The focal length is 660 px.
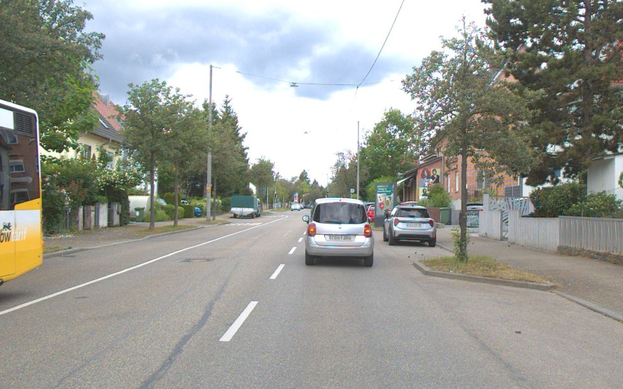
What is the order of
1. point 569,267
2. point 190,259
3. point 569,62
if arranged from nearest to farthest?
point 569,267
point 190,259
point 569,62

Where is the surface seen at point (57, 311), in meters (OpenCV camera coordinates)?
(-3.56, 1.57, 9.43)

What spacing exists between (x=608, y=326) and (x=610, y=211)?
40.1ft

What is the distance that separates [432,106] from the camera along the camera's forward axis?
1602 centimetres

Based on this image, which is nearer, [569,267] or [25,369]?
[25,369]

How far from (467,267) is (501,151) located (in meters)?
2.60

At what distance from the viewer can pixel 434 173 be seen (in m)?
63.4

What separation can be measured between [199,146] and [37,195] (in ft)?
84.8

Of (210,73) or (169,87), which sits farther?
(210,73)

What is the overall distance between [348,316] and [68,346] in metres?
3.65

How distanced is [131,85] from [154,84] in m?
1.14

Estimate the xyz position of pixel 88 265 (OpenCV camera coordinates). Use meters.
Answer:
(-5.47, 1.67, 16.46)

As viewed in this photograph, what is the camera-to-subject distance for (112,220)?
113ft

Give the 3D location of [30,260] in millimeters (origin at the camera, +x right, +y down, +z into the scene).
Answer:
(-4339, 969, 10401)

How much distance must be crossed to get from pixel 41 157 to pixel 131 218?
2609cm

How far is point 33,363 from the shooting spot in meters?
6.44

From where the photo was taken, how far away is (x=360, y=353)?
22.6ft

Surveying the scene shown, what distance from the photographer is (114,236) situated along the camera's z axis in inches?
1138

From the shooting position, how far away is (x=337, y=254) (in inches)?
592

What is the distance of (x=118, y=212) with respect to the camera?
114 feet

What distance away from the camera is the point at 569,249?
18846mm

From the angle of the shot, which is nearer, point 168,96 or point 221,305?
point 221,305

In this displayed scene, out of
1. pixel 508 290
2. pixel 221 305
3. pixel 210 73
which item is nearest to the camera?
pixel 221 305
